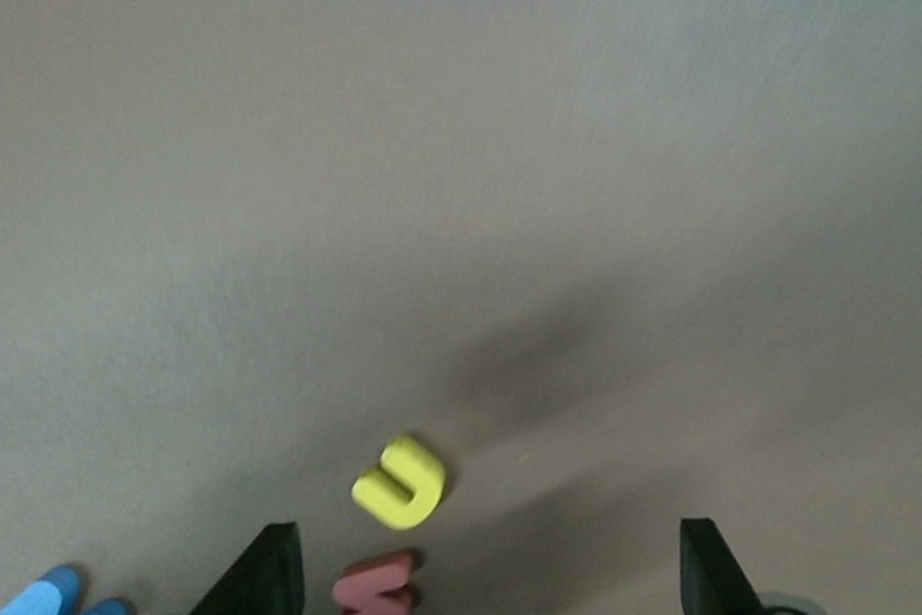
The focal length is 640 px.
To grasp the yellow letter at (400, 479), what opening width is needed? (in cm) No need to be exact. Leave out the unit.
3
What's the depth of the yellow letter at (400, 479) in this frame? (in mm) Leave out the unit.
206
